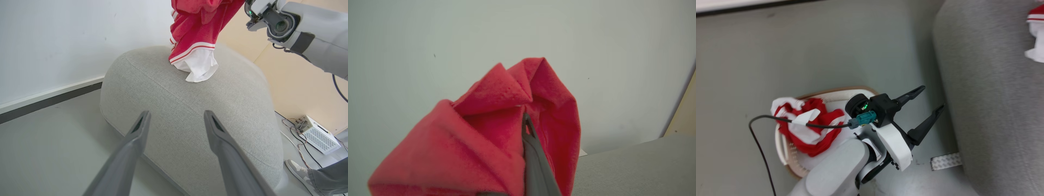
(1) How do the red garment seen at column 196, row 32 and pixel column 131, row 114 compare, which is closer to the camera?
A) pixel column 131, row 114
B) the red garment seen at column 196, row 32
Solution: B)
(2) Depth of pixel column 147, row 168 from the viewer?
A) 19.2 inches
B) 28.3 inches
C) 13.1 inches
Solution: A)
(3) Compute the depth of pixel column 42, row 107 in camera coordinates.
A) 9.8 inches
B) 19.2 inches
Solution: B)
